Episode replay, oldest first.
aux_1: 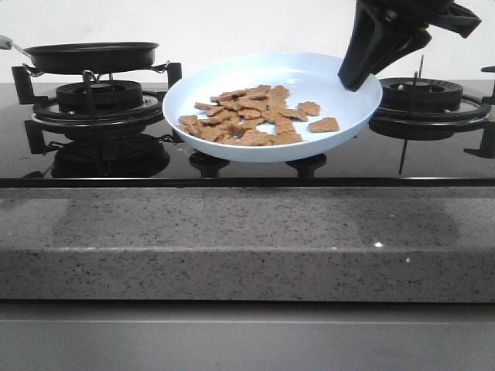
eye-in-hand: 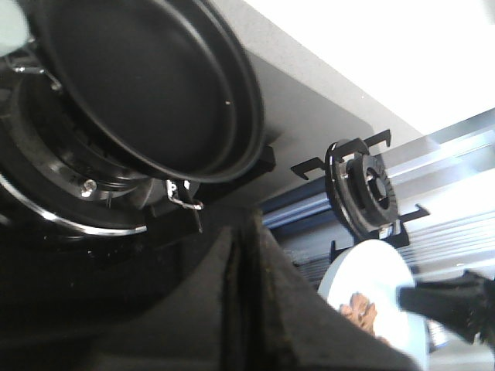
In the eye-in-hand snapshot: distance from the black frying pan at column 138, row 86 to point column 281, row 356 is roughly 214 mm
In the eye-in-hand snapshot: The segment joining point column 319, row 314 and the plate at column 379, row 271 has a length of 336 mm.
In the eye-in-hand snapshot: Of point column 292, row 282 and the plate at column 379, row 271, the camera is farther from the plate at column 379, row 271.
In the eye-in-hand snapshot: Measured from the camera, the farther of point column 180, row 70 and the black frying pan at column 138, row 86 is point column 180, row 70.
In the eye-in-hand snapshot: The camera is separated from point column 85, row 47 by 222 mm.
